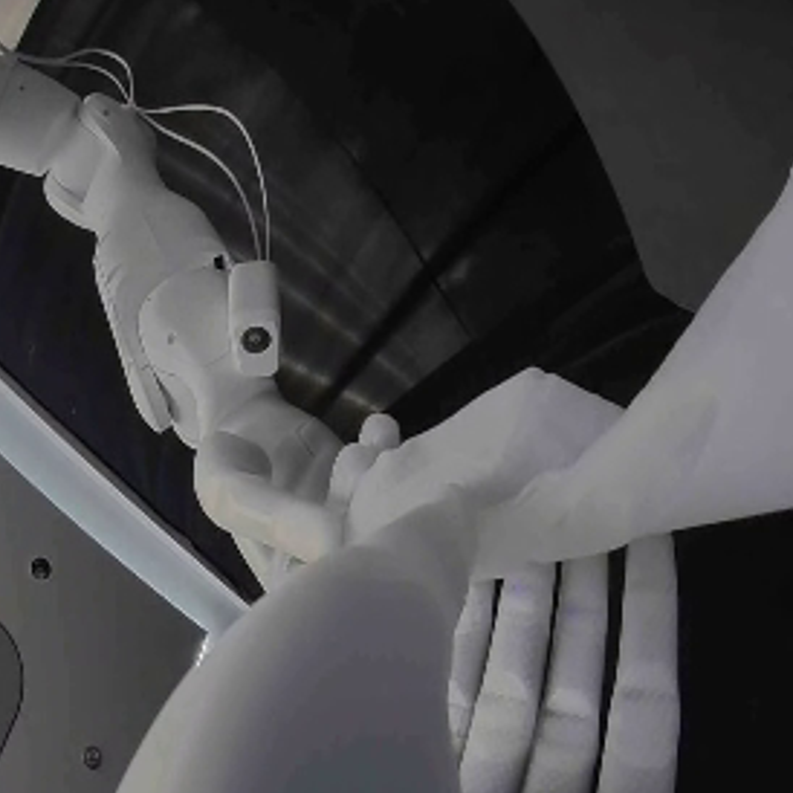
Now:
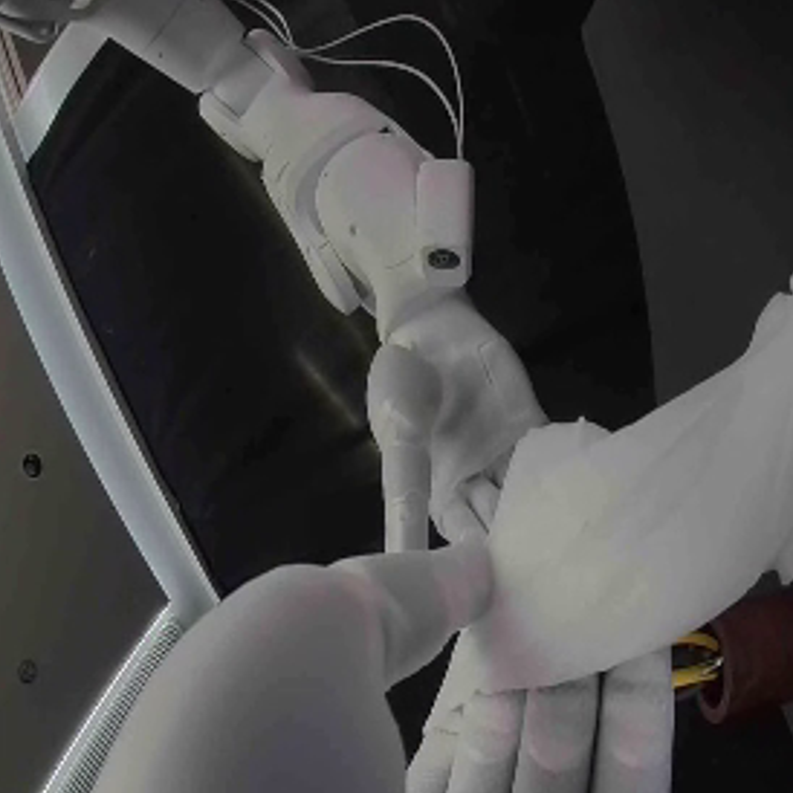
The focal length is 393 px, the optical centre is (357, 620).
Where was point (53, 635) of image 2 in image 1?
[107, 714]
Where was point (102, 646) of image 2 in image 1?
[156, 703]
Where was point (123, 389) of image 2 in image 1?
[103, 458]
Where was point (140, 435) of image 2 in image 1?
[132, 492]
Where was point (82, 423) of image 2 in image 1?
[75, 508]
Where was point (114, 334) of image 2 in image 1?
[78, 412]
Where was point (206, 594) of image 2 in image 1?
[239, 609]
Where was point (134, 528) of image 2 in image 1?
[153, 580]
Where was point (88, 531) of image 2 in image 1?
[111, 603]
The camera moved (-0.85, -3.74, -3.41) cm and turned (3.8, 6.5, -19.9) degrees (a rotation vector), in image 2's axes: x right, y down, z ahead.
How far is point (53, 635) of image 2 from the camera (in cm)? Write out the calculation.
Match in image 1: (107, 714)
Lens distortion: too large to triangulate
Estimated depth ≈ 106.8 cm
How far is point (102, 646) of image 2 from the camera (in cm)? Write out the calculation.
Match in image 1: (156, 703)
Lens distortion: too large to triangulate
Estimated depth ≈ 123.2 cm
